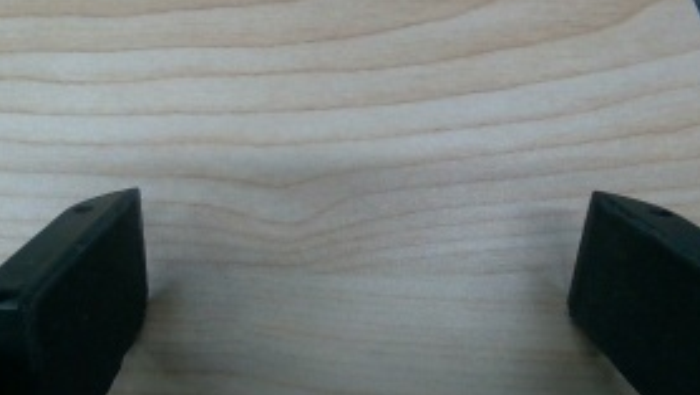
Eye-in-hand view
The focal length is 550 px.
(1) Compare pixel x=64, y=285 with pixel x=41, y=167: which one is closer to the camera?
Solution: Pixel x=64, y=285
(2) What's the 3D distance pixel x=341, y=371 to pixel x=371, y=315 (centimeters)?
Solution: Approx. 1.2 centimetres
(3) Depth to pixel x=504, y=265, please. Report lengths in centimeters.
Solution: Approx. 10.9 centimetres
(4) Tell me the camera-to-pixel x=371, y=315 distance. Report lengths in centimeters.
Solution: Approx. 10.3 centimetres
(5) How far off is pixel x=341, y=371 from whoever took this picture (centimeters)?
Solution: Approx. 9.8 centimetres
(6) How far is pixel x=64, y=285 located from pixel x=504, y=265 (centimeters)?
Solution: Approx. 7.9 centimetres
